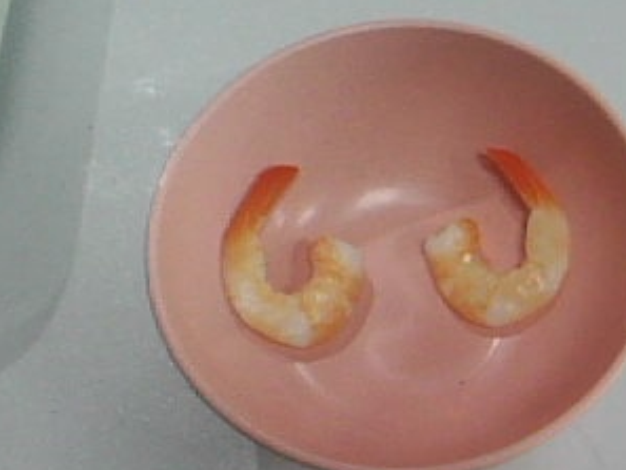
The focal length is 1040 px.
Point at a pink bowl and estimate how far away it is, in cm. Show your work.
Pixel: (384, 108)
Edge pixels: (232, 420), (574, 79)
Apparent size = √((574 - 232)² + (420 - 79)²) = 483 px
Actual size ≈ 13.5 cm
Distance from the camera = focal length × actual size / apparent size = 1040 × 13.5 / 483 = 29.1 cm
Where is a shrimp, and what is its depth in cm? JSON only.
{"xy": [304, 319], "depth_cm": 31.1}
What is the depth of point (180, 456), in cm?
31.4
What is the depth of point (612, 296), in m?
0.287
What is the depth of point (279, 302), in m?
0.310
